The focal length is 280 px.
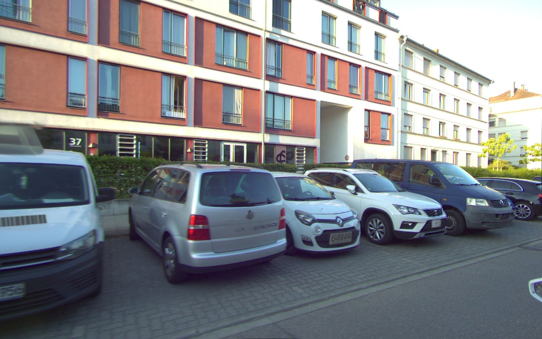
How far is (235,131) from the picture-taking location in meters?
17.9

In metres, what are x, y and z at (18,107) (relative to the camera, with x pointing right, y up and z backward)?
(-11.46, 2.77, -12.53)

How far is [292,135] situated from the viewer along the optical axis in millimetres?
20171

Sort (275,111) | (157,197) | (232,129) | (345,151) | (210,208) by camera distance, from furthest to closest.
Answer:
(345,151) > (275,111) > (232,129) > (157,197) > (210,208)

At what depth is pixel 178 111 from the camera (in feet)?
53.2

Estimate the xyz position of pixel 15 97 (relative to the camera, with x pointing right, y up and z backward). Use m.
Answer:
(-11.54, 3.20, -12.47)

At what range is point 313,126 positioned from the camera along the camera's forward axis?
21.1m

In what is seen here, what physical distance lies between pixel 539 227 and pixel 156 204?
10529mm

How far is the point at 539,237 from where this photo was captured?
704 centimetres

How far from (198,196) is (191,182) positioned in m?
0.25

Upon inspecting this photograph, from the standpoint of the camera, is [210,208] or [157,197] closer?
[210,208]

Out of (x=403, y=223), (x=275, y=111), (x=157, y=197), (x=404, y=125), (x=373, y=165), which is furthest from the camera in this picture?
(x=404, y=125)

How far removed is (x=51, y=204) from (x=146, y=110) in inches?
522

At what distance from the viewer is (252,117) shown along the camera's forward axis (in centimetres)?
1854

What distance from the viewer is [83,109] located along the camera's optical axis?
13753 millimetres

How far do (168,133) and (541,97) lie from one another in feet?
235

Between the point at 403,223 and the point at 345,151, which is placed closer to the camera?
the point at 403,223

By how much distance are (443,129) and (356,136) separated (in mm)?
14878

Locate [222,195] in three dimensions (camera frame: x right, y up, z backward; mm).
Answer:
(-651, -290, -3554)

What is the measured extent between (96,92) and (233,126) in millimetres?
7534

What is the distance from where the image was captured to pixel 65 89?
13484mm

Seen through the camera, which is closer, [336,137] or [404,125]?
[336,137]

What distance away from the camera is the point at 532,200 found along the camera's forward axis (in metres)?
9.71
